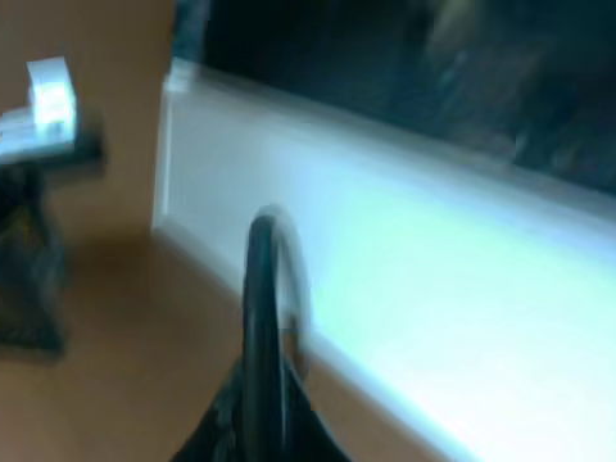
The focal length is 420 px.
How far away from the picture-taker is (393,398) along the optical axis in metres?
0.689

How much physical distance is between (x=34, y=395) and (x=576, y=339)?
0.703m

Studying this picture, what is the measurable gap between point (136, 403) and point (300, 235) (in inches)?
15.00

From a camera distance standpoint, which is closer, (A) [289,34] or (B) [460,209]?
(B) [460,209]

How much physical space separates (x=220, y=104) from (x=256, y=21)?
0.187 m

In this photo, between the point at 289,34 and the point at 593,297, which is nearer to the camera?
the point at 593,297

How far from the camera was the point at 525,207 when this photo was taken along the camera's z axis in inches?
20.32

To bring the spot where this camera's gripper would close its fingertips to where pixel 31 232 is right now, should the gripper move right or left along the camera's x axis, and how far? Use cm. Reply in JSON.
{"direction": "left", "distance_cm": 17.3}

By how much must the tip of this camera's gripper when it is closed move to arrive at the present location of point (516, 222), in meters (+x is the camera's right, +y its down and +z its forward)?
(0.257, -0.045, 0.428)

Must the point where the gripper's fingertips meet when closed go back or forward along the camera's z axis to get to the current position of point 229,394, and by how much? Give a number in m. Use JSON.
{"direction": "back", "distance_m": 0.022}

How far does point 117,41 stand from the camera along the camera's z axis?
31.90 inches

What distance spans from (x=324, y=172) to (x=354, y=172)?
0.061m

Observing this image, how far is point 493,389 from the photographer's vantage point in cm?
57.9

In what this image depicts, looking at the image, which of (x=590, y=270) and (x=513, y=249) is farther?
(x=513, y=249)

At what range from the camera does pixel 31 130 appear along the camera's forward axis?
20.9 cm

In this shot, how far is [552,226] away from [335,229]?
30.9 cm

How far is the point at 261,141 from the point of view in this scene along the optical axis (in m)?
0.783

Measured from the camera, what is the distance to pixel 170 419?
0.571 m

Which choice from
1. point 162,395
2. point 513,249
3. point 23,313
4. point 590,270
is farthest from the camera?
point 162,395

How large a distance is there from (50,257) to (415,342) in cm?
51.9

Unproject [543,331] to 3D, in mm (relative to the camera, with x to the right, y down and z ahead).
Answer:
(280, 120, 526)

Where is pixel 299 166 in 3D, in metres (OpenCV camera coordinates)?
(-0.016, -0.113, 0.730)

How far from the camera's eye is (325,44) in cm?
75.7

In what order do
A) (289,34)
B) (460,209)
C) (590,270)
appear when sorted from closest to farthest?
1. (590,270)
2. (460,209)
3. (289,34)

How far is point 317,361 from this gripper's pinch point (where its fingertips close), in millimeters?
681

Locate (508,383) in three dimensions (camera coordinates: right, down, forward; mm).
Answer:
(257, 196, 563)

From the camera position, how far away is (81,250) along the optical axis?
89.2 centimetres
